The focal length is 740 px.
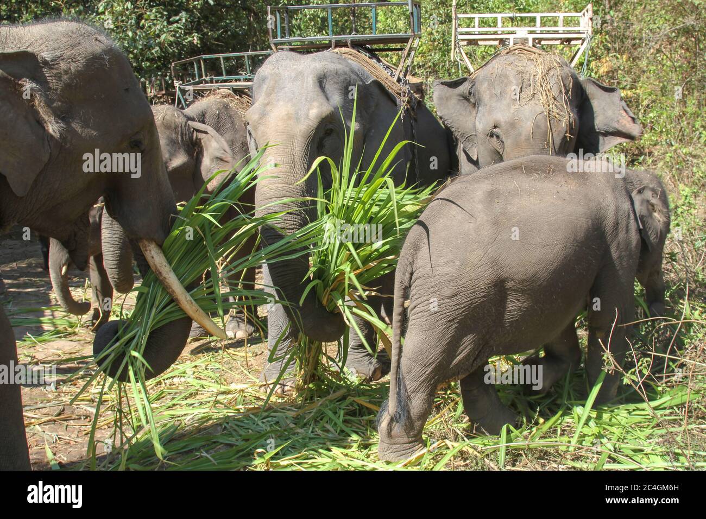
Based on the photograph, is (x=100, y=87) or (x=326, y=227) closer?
(x=100, y=87)

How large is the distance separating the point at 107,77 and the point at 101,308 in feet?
10.8

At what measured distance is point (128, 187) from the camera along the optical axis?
10.8ft

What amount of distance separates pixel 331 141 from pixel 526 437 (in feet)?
6.62

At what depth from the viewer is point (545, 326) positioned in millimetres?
3461

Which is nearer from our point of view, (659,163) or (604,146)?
(604,146)

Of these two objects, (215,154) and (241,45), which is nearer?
(215,154)

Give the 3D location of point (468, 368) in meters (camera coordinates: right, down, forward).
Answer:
(0.55, 0.51, 3.47)

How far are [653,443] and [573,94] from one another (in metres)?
2.78

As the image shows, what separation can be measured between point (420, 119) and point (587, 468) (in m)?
3.55

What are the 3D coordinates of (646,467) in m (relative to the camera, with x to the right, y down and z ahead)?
(1.32, 0.93, 3.31)

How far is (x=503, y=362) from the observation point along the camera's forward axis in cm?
445

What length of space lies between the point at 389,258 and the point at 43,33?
6.32 feet

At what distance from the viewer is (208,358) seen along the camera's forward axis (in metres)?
5.21

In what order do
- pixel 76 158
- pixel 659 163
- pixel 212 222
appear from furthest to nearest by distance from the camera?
pixel 659 163
pixel 212 222
pixel 76 158

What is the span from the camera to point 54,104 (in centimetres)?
294

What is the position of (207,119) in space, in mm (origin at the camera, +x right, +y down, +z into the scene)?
(-1314, -1266, 6641)

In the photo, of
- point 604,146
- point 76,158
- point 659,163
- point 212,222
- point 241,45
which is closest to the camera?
point 76,158

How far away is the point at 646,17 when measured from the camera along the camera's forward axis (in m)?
9.55

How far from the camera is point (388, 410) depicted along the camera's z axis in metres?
3.52

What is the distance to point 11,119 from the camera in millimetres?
2783

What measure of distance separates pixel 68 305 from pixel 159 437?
243cm

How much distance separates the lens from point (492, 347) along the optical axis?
11.4 feet
